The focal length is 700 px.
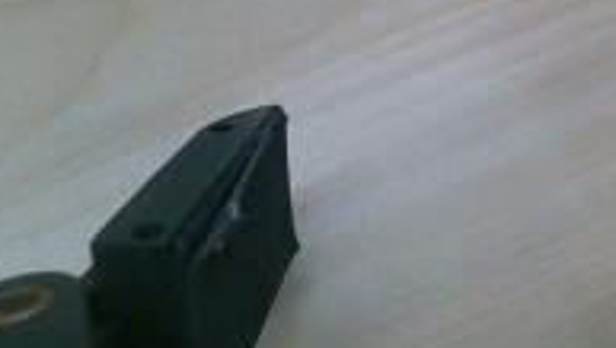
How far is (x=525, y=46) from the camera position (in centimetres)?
13.4

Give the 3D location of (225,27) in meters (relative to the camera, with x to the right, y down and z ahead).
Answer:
(-0.015, -0.028, 0.134)

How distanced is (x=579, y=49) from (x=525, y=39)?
1.2 cm

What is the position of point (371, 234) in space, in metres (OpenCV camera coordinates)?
(0.012, 0.011, 0.124)

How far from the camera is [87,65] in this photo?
0.432 feet

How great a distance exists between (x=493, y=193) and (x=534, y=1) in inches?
1.70

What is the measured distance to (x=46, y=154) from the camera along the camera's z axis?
0.417 feet

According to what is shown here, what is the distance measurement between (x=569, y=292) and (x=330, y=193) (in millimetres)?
47

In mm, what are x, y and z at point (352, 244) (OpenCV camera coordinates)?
(8, 12, 123)

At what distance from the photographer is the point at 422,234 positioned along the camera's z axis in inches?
4.87

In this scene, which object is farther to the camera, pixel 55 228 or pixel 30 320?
pixel 55 228

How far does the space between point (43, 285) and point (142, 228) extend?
11 mm

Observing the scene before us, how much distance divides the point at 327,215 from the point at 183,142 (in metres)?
0.03

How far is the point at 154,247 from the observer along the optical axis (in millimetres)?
69

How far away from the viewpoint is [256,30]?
5.29 inches

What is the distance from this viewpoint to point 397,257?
0.402 ft

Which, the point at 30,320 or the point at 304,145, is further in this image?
the point at 304,145

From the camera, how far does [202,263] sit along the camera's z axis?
7.4 centimetres

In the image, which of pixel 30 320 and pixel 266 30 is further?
pixel 266 30

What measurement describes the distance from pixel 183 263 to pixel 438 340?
0.06 m

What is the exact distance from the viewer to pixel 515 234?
0.12 m
